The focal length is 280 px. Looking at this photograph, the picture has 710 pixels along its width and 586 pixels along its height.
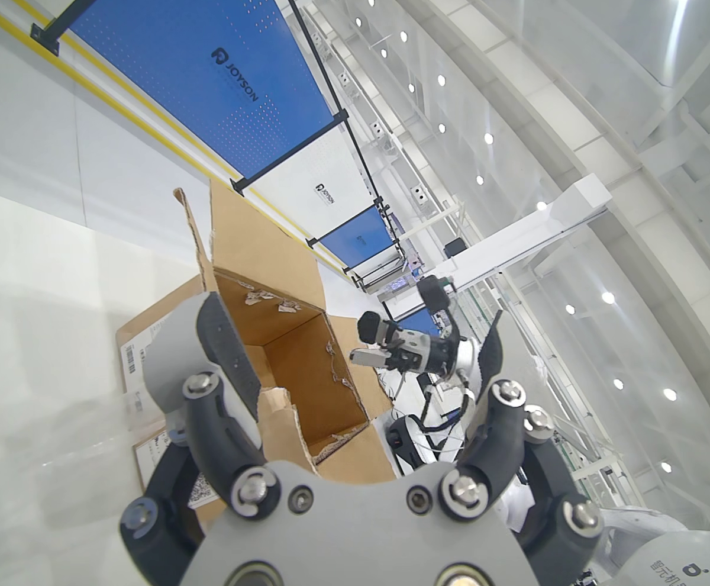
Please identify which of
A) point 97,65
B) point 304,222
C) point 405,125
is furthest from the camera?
point 405,125

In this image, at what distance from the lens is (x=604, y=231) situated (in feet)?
16.967

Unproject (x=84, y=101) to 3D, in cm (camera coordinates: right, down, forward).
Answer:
(-132.0, -93.2, 130.4)

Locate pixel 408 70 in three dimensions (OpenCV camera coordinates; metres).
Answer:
(1.268, -5.365, 6.710)

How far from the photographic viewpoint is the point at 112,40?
4.466 feet

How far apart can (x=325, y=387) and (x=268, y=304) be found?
20.1 centimetres

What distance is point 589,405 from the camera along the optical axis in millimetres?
6125

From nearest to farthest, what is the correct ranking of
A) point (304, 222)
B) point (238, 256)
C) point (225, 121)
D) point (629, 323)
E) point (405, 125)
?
point (238, 256) → point (225, 121) → point (304, 222) → point (629, 323) → point (405, 125)

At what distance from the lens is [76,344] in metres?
0.294

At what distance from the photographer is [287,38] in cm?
169.5

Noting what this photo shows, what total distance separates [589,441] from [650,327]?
296.0 cm

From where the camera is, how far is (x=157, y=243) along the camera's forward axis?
1347 mm

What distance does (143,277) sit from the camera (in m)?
0.419

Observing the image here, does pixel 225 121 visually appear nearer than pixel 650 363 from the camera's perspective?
Yes

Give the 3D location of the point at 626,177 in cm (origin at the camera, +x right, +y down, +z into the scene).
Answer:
(473.3, -203.0, 458.7)

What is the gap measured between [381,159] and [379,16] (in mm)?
3309

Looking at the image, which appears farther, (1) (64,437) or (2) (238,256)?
(2) (238,256)

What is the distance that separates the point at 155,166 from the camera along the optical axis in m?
1.602

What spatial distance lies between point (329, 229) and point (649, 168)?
551.5 centimetres

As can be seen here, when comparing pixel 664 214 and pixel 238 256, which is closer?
pixel 238 256

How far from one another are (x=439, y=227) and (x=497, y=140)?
2211mm

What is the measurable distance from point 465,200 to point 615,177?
301.9cm

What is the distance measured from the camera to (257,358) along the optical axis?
1.857 ft
